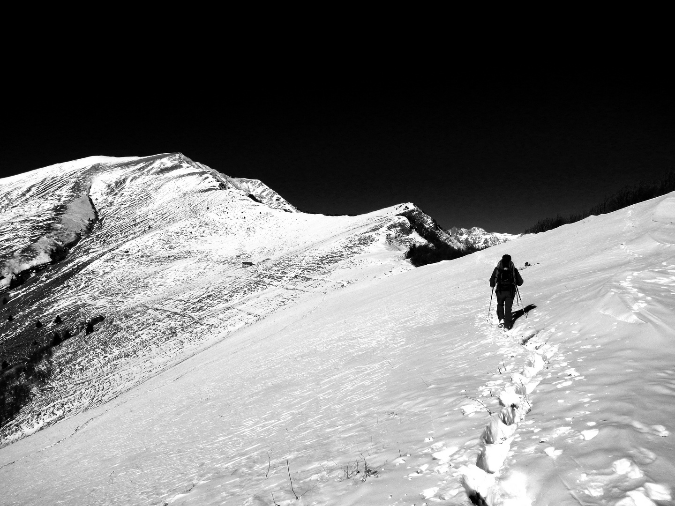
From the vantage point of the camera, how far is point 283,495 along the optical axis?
197 inches

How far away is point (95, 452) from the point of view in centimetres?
1278

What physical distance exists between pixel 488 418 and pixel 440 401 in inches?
51.9

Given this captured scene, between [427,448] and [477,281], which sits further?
[477,281]

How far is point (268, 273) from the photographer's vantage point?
135 ft

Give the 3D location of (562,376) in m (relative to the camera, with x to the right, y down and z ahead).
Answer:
(3.96, 2.18, 5.40)

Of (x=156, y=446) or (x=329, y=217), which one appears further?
(x=329, y=217)

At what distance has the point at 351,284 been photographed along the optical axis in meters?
35.5

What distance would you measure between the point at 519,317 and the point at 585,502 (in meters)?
7.62

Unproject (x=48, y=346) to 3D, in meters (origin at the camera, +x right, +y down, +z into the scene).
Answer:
(-29.90, 9.72, 31.83)

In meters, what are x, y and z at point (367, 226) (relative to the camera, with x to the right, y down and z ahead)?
(4.99, -4.36, 51.53)

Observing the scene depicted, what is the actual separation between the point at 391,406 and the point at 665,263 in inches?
355

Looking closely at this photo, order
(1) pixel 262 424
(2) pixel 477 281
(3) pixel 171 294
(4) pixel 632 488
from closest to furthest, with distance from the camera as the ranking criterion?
(4) pixel 632 488 → (1) pixel 262 424 → (2) pixel 477 281 → (3) pixel 171 294

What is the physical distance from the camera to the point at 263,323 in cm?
2867

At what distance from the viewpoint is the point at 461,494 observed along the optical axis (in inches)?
143

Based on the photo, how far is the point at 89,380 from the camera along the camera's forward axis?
26.5 metres

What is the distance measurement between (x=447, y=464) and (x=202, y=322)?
3216 centimetres

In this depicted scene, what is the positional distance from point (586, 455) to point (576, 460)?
0.12 metres

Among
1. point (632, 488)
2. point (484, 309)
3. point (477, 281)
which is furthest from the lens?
point (477, 281)

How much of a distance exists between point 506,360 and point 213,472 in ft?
23.6

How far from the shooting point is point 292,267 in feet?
138

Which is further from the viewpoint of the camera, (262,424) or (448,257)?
(448,257)

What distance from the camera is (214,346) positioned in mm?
26469
